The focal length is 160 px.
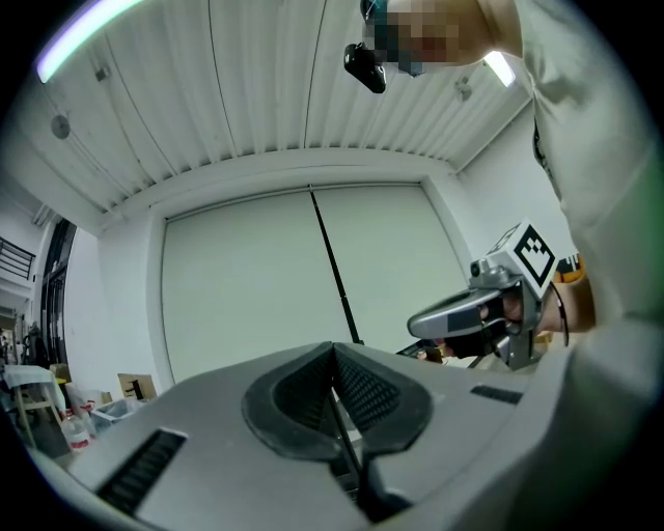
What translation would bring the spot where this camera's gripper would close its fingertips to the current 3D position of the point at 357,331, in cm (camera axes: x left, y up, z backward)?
(-23.7, -56.5, -128.6)

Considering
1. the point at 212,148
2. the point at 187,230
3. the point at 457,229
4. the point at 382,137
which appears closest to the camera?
the point at 212,148

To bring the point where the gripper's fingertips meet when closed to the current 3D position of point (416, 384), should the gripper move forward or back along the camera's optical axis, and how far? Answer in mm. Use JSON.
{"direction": "back", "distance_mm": 58}

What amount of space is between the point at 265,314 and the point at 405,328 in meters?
1.375

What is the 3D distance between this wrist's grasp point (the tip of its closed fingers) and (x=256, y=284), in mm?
1414

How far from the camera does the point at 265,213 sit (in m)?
1.561

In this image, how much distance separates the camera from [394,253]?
5.576ft

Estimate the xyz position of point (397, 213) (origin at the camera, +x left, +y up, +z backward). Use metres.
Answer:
(-0.860, 0.676, -1.885)

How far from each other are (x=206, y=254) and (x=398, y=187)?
100.08 inches

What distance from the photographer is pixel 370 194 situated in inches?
74.29

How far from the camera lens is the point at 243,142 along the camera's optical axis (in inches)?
49.81

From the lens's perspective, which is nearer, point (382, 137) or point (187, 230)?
point (187, 230)

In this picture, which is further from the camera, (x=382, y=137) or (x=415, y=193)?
(x=415, y=193)

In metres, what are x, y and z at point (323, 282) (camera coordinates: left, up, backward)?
(0.076, -0.163, -1.471)

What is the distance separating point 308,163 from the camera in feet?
5.070

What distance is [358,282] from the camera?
152.9 cm

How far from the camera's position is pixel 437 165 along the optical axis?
2.070 m

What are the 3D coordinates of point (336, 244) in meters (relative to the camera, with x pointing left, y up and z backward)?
(-0.056, 0.218, -1.604)

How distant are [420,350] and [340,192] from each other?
201.5cm

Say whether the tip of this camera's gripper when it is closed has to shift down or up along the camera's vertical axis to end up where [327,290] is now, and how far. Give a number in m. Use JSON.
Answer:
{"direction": "down", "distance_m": 0.187}

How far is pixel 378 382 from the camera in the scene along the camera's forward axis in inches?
2.46

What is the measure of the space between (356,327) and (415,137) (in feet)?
8.378

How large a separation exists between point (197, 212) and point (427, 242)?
2.820 m

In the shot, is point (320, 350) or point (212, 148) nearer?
point (320, 350)

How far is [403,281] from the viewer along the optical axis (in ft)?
5.318

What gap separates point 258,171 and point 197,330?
165.7 centimetres

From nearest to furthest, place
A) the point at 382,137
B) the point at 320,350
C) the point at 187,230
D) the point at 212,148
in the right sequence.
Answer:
the point at 320,350, the point at 212,148, the point at 187,230, the point at 382,137
